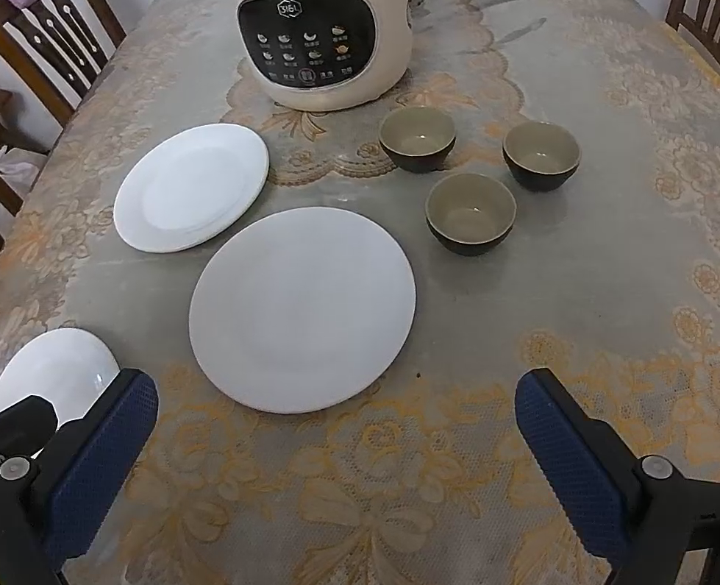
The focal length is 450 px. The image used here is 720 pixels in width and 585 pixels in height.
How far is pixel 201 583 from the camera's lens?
214 mm

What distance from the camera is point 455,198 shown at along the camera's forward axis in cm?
30.3

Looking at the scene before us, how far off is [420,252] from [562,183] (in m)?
0.12

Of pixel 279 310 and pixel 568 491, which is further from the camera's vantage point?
pixel 279 310

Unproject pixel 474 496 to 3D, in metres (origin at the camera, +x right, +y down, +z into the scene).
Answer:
(0.063, 0.112, 0.224)

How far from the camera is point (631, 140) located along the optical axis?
33.2cm

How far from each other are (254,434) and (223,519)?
5.7 centimetres

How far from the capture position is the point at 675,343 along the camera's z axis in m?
0.24

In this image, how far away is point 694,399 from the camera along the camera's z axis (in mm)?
222

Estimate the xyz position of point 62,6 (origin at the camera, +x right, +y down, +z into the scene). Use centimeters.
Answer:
(-74.4, -69.6, 77.4)

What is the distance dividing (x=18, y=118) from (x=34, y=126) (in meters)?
0.09

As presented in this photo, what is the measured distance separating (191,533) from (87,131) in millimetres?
485

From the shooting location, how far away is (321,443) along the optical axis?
0.826 ft

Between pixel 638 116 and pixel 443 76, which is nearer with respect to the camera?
pixel 638 116

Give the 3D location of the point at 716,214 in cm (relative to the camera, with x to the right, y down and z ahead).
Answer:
(29.4, -5.3, 28.1)

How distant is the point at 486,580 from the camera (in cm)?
19.9

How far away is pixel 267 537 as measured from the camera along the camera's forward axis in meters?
0.23

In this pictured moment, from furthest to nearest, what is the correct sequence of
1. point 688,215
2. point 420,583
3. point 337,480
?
1. point 688,215
2. point 337,480
3. point 420,583

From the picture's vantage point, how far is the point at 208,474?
249mm

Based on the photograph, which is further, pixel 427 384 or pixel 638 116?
pixel 638 116

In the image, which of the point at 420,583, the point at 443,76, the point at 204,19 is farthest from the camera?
the point at 204,19

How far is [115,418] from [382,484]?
0.18m

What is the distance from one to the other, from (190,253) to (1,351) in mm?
213
